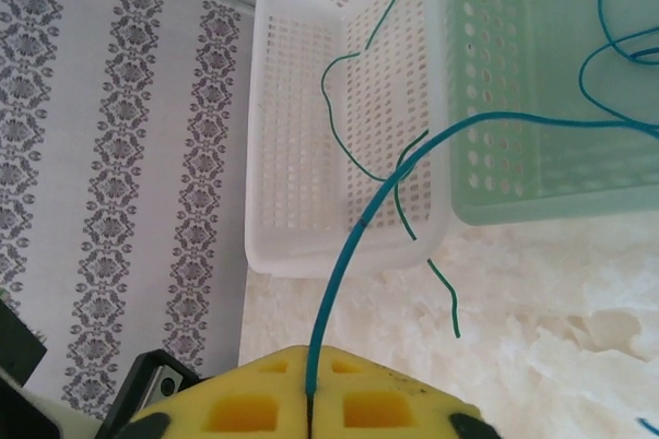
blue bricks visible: 0
